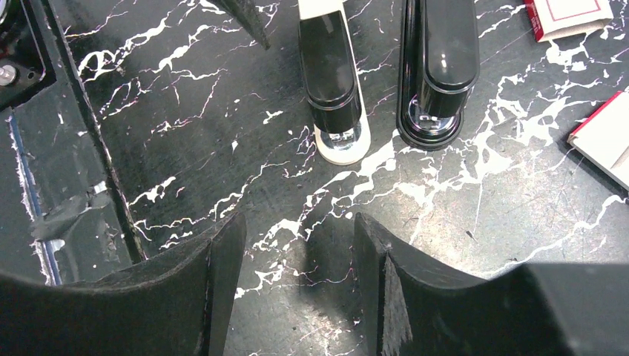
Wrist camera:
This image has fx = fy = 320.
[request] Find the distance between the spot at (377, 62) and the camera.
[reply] 9.0 inches.
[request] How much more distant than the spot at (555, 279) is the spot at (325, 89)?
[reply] 4.9 inches.
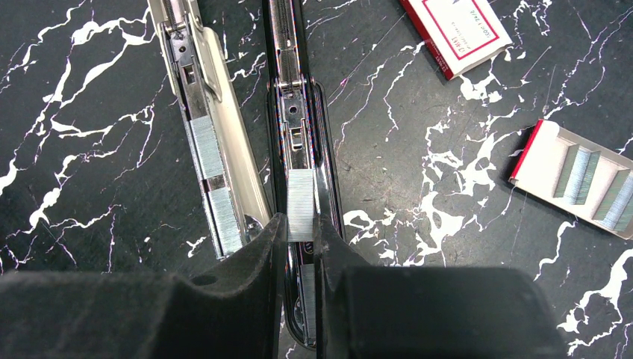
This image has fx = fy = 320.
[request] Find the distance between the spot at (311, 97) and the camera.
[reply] 7.0 inches.
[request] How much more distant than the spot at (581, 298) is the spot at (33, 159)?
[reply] 1.1 inches.
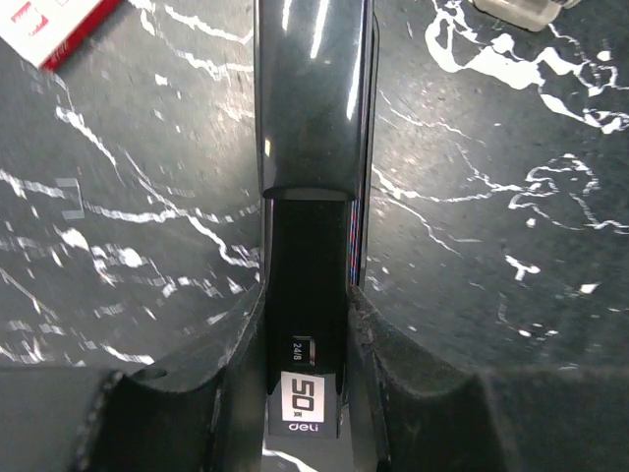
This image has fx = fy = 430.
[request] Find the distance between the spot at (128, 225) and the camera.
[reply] 6.5 inches.
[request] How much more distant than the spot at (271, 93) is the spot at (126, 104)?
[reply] 2.3 inches.
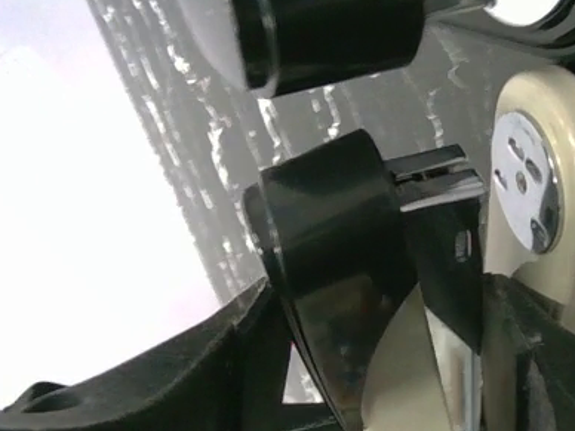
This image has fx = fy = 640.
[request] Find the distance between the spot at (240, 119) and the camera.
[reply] 13.1 inches.
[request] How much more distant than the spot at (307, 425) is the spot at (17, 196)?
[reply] 18.8 inches.
